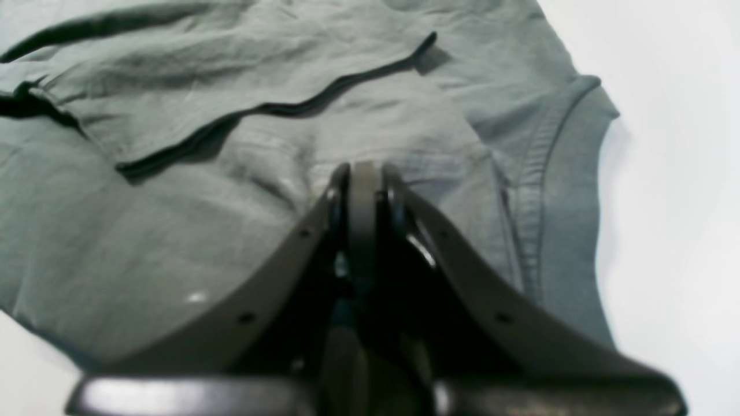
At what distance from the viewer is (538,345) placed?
2.00 inches

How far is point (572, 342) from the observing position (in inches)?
2.04

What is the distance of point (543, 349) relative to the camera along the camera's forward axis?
0.163 ft
